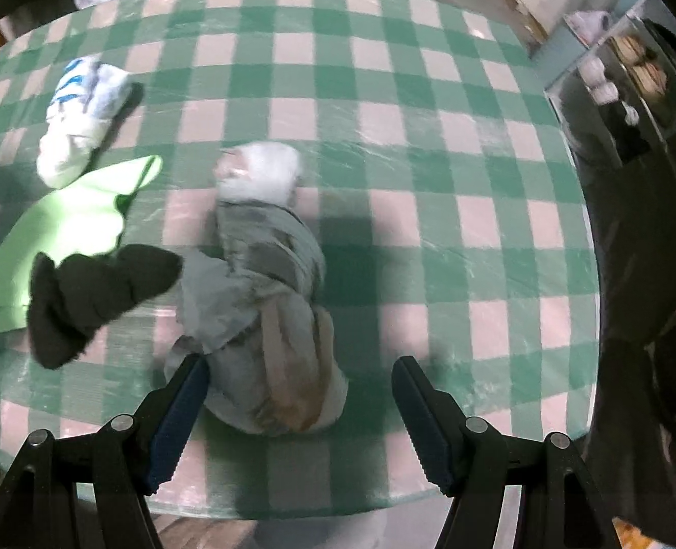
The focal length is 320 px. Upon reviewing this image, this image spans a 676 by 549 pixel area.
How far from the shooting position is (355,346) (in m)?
0.166

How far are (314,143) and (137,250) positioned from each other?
12.4 cm

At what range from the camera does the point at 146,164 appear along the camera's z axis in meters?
0.159

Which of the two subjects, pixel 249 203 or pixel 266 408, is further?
pixel 249 203

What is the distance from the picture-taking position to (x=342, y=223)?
0.180 m

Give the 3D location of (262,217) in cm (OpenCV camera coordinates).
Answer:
(-3.2, -2.4, 13.0)

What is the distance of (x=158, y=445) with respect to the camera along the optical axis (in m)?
0.061

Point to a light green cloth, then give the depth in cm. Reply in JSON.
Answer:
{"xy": [69, 227], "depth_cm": 13.9}

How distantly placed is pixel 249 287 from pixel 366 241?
86 millimetres

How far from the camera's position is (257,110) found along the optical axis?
184 mm

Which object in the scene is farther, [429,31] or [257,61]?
[429,31]

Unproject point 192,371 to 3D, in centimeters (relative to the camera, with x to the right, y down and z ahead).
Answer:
(-4.7, 3.2, 9.2)

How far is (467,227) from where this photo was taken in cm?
19.2

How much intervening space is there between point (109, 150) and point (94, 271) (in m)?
0.101

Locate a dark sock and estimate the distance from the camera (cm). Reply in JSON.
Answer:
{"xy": [94, 298], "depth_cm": 11.3}

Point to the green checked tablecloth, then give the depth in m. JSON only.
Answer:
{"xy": [416, 104], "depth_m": 0.204}

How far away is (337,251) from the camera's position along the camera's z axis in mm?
177

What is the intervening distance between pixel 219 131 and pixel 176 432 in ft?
0.574

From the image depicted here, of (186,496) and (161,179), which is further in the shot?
(161,179)

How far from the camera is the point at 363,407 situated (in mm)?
153
